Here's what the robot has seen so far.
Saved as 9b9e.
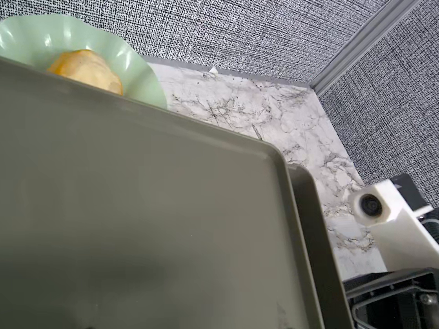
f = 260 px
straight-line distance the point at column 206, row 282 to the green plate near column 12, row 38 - 35.2cm
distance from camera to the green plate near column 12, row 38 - 29.5cm
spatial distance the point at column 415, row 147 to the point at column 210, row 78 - 48.8cm
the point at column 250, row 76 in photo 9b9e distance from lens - 63.9cm
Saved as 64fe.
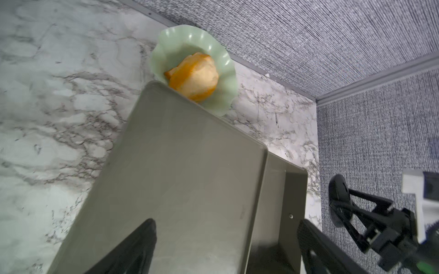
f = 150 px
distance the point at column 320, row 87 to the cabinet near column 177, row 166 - 76.6cm
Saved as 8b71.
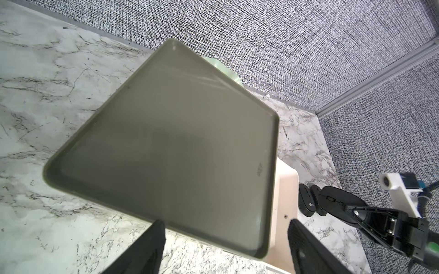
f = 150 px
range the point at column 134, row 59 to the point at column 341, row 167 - 90.8cm
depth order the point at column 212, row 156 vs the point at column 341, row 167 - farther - the point at column 341, row 167
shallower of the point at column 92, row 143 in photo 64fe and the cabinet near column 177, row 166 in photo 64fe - the cabinet near column 177, row 166 in photo 64fe
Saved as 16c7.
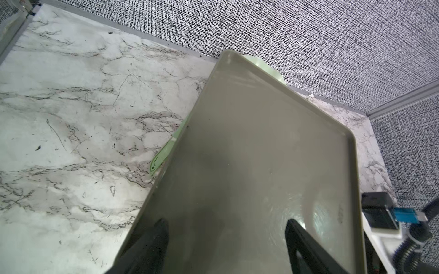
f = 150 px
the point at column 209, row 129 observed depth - 13.0cm
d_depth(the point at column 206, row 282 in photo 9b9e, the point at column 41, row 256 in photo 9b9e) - 3.2cm
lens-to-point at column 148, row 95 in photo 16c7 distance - 33.3cm
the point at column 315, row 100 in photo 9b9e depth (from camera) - 76.0cm
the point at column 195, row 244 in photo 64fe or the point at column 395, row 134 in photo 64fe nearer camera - the point at column 195, row 244 in photo 64fe
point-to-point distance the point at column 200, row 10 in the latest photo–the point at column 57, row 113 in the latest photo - 35.4cm
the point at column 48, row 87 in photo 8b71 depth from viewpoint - 29.2cm
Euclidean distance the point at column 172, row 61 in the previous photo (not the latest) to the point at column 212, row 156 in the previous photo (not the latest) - 12.1cm
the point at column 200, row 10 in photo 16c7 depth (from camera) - 36.6cm
